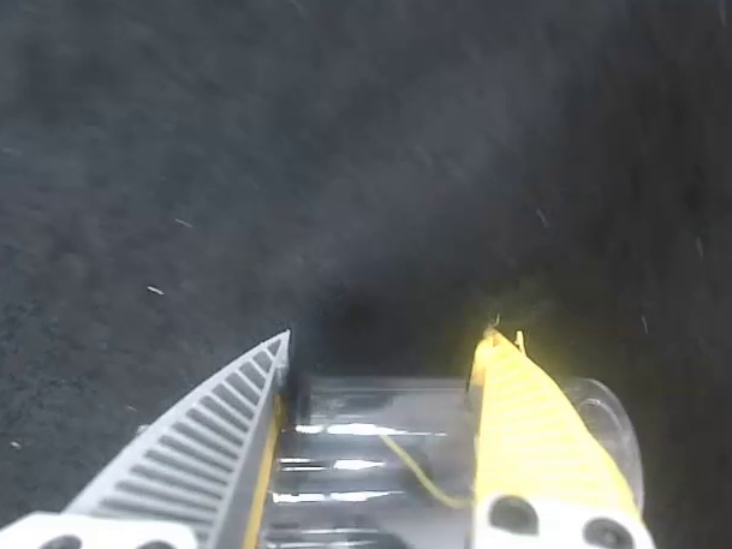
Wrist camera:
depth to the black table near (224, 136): 5.1 in
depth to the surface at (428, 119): 5.2 in
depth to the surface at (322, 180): 5.3 in
